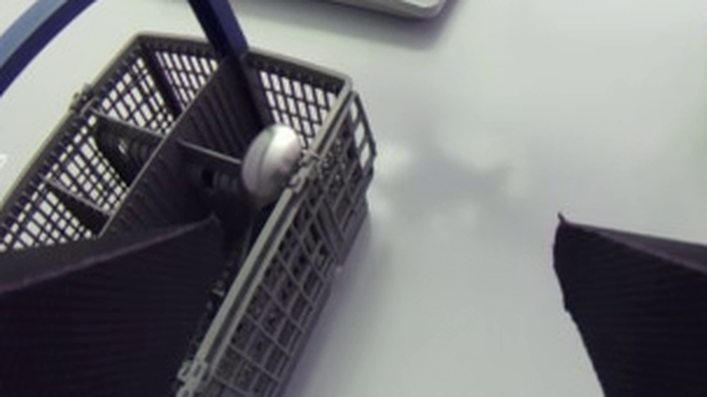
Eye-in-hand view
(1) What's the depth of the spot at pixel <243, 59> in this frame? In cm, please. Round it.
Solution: Its depth is about 27 cm.
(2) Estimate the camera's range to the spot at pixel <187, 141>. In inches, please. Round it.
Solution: The camera is 10 in from the spot at pixel <187, 141>.
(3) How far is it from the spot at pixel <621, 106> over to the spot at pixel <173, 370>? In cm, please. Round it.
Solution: That's roughly 38 cm.
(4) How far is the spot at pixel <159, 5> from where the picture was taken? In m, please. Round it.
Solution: I'd estimate 0.50 m.
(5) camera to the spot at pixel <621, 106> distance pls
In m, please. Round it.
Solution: The spot at pixel <621, 106> sits about 0.37 m away.
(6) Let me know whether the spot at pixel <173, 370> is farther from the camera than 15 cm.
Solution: nope
